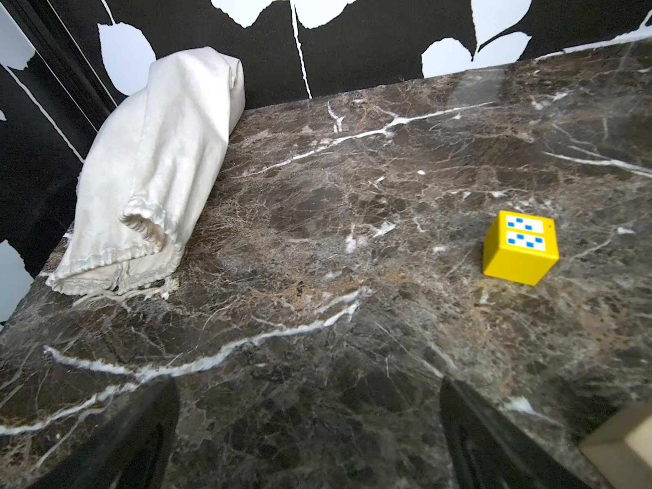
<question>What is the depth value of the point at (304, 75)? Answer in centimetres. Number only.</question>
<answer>37.6</answer>
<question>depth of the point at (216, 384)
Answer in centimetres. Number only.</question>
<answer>16.2</answer>
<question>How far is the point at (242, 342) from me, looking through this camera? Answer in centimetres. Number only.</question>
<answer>17.6</answer>
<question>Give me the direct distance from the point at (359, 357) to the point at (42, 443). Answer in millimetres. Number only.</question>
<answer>190</answer>
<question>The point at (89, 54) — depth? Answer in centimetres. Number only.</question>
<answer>32.8</answer>
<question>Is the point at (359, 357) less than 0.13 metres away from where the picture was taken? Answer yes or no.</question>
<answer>No</answer>
